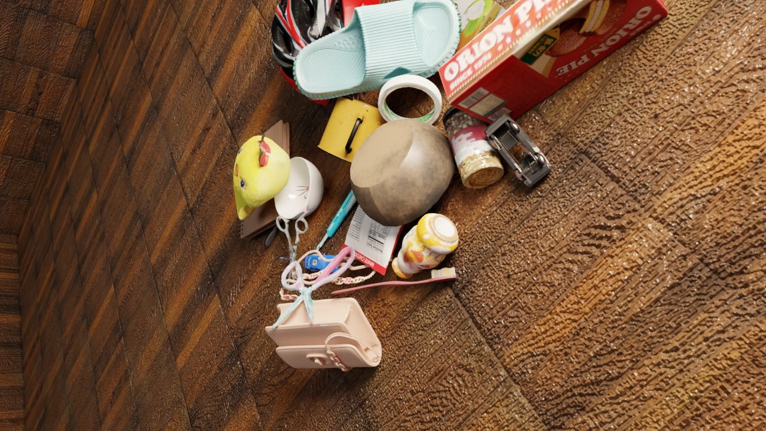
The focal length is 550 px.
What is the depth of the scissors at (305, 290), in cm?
85.6
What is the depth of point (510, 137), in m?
0.666
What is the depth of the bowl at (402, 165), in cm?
78.6
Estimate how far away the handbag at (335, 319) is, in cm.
87.3
